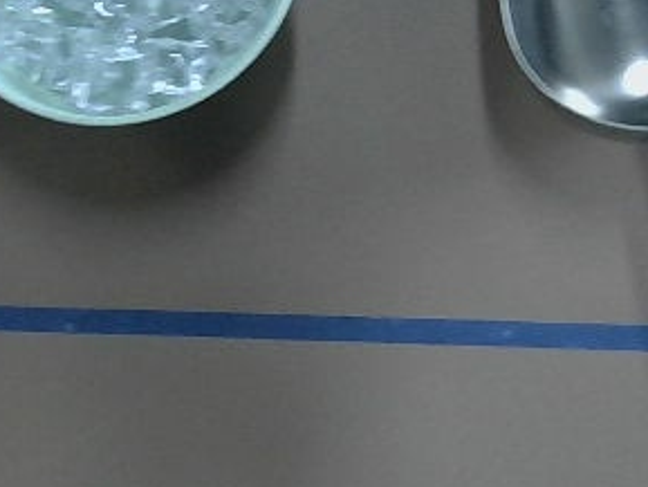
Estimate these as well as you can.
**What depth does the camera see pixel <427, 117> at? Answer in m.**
0.404

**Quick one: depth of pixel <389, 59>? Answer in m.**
0.405

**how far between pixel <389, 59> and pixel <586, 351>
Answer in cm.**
13.6

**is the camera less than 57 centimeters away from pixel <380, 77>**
Yes

